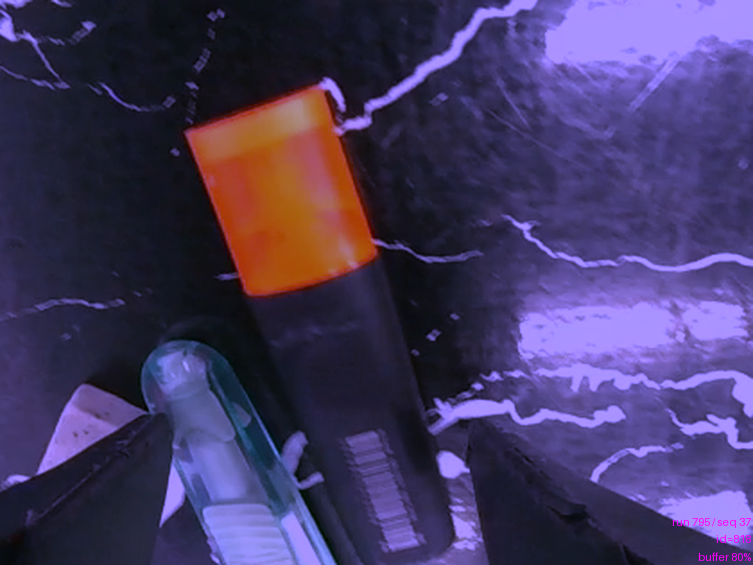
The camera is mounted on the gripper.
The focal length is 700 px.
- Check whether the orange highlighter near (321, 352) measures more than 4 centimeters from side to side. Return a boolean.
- False
